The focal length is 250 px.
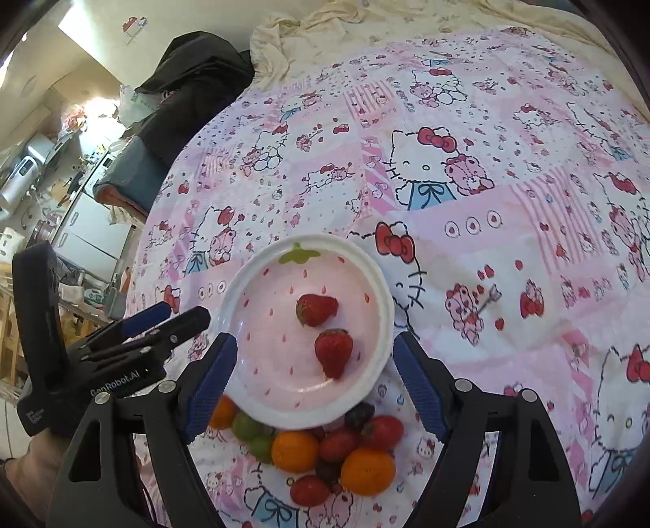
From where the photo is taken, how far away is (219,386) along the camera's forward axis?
82 mm

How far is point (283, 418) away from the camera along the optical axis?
0.646 ft

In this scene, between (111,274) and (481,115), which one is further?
(111,274)

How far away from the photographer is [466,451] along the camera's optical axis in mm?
40

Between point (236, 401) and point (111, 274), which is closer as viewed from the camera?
point (236, 401)

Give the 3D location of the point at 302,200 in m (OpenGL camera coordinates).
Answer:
(-0.016, 0.089, -0.313)

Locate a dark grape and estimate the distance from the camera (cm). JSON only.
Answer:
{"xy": [360, 414], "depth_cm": 17.1}

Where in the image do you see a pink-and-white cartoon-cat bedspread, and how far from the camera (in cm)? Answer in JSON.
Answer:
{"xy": [466, 171], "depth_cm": 21.5}

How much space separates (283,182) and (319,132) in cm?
11.5

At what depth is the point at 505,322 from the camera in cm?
15.6

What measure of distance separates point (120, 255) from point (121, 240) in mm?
167

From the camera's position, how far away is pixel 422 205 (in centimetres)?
22.8

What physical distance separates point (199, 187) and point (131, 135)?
442 mm

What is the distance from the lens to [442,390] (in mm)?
65

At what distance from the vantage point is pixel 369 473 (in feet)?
0.44

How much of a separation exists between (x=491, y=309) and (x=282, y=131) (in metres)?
0.44

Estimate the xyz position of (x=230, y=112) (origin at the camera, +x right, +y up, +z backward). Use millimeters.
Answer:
(-225, 420, -544)

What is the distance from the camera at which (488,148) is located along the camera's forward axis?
0.21 metres

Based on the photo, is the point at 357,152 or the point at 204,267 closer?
the point at 357,152
